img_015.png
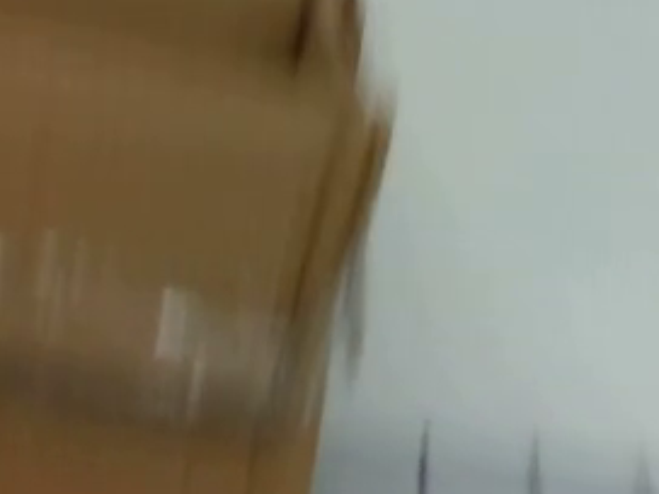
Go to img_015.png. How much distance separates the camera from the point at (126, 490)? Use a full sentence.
In camera coordinates, the point at (126, 490) has a depth of 45.6 cm.

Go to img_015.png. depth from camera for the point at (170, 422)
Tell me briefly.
The point at (170, 422) sits 44.4 cm from the camera.

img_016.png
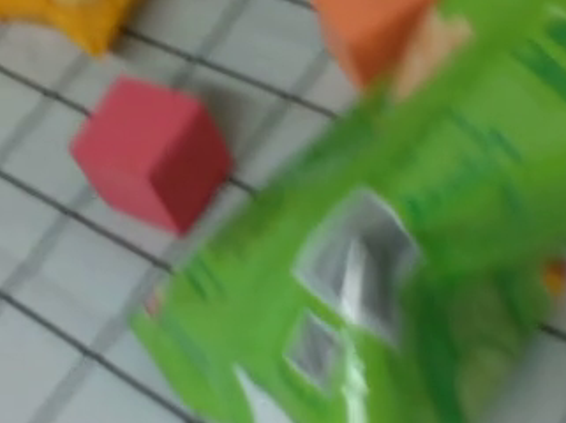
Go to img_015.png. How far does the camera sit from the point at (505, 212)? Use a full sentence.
From the lens, the point at (505, 212) is about 59.5 cm away.

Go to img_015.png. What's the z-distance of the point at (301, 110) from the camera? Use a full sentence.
The camera is separated from the point at (301, 110) by 39.1 cm.

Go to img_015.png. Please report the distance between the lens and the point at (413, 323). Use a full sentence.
The distance from the camera to the point at (413, 323) is 61.5 cm.

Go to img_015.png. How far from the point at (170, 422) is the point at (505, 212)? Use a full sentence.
The segment joining the point at (505, 212) and the point at (170, 422) has a length of 20.3 cm.

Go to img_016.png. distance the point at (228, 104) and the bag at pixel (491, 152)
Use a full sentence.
The point at (228, 104) and the bag at pixel (491, 152) sit about 16.0 cm from each other.

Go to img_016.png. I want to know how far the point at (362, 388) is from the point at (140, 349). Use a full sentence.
The actual distance between the point at (362, 388) and the point at (140, 349) is close to 12.7 cm.

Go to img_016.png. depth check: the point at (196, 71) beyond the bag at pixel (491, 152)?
Yes

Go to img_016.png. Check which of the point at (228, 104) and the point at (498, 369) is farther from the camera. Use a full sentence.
Depth comparison of the point at (228, 104) and the point at (498, 369): the farther is the point at (228, 104).

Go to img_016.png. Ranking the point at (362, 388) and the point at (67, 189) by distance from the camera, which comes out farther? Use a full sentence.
Of the pair the point at (362, 388) and the point at (67, 189), the one farther out is the point at (67, 189).

